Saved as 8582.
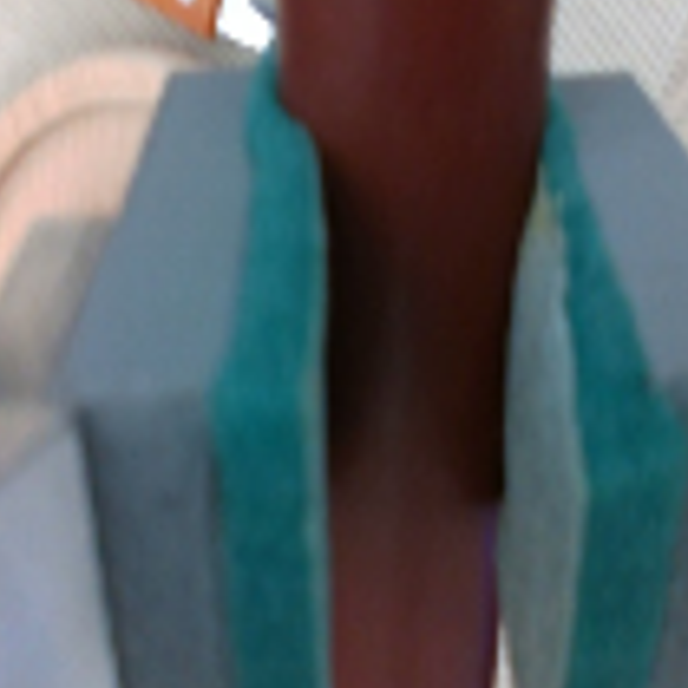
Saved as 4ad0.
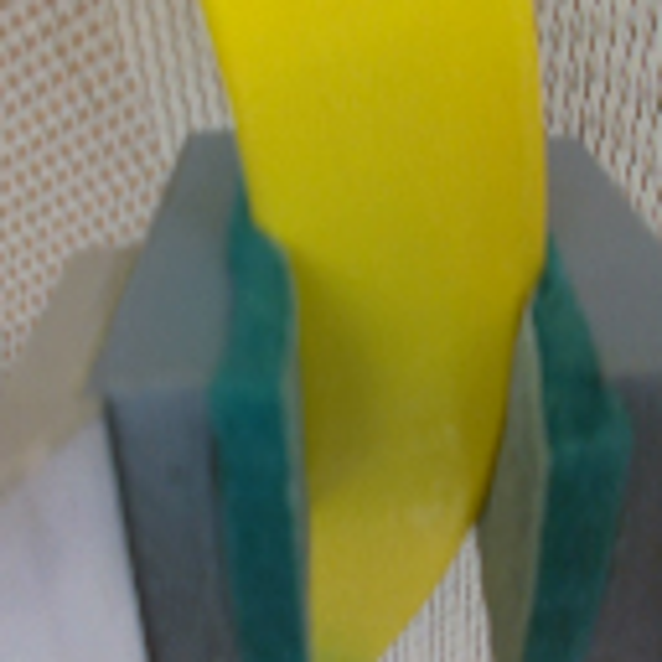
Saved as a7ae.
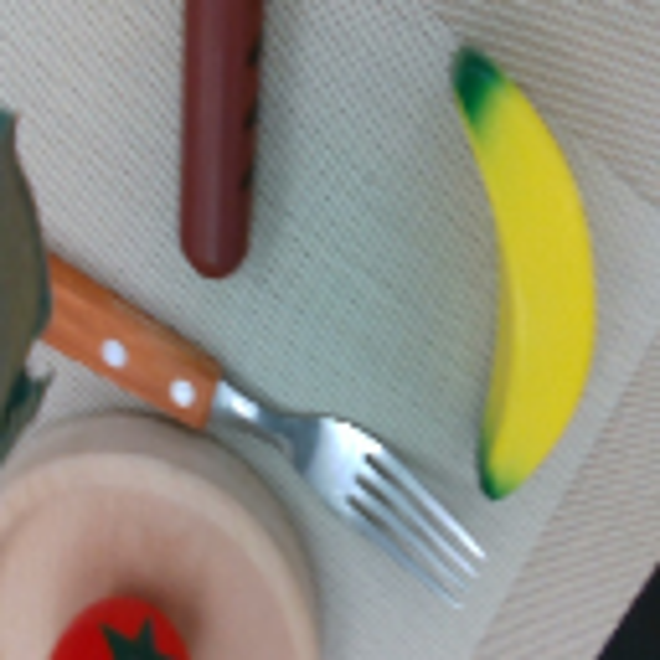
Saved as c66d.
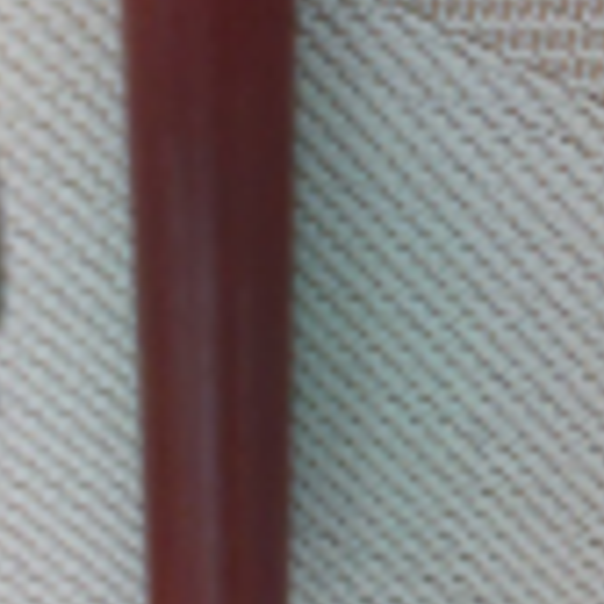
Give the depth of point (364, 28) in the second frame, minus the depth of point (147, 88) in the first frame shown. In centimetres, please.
-15.8 cm

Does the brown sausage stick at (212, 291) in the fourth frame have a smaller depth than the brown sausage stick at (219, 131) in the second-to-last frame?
yes

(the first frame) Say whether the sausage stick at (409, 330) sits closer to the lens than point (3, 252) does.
yes

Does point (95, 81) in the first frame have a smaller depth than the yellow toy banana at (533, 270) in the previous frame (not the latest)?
no

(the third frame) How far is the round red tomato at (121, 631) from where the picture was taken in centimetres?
~18.4 cm

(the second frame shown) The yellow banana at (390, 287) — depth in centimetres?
~6.2 cm

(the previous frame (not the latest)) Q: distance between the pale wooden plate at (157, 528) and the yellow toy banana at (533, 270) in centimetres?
~12.3 cm

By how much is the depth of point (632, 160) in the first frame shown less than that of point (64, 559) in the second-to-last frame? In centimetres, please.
12.8 cm

